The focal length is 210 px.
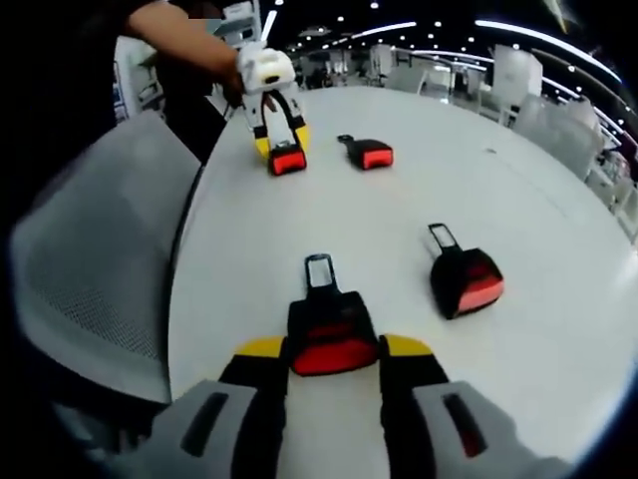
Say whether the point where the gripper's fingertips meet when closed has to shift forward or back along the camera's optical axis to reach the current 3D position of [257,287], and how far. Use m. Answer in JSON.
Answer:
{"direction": "forward", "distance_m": 0.034}

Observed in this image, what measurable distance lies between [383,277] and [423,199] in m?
0.122

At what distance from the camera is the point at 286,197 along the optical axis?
0.245m

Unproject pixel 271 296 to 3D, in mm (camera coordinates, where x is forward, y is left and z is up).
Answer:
(153, 41, -39)

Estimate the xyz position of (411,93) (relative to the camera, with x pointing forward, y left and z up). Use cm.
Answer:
(108.5, -58.9, 104.5)

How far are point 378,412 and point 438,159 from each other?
0.355 metres

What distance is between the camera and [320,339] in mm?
102

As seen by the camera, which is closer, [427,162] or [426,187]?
[426,187]

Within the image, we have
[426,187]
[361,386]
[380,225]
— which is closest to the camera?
[361,386]

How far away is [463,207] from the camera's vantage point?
0.207 metres

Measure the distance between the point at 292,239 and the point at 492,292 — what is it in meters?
0.173

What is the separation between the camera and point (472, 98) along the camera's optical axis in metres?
3.275

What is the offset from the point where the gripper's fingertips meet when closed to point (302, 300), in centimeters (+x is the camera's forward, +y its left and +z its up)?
(1.1, 1.9, 2.5)

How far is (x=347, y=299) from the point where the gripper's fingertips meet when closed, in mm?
29

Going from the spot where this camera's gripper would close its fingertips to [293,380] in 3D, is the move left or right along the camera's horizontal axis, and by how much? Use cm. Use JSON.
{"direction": "left", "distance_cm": 2.4}

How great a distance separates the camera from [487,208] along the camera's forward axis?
0.204 metres

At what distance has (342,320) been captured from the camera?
0.365 ft

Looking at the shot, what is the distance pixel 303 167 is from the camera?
282mm

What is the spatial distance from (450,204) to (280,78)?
11.19 inches

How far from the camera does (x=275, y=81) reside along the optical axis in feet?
0.756

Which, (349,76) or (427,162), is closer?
(427,162)

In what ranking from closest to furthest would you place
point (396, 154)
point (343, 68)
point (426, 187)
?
point (426, 187), point (396, 154), point (343, 68)

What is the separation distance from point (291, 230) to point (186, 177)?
0.277m

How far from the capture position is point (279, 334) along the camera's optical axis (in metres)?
0.132

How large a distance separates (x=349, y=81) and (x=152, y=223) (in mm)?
5860

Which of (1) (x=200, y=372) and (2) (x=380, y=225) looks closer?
(1) (x=200, y=372)

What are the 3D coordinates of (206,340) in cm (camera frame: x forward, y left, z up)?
(12.9, 9.0, -7.2)
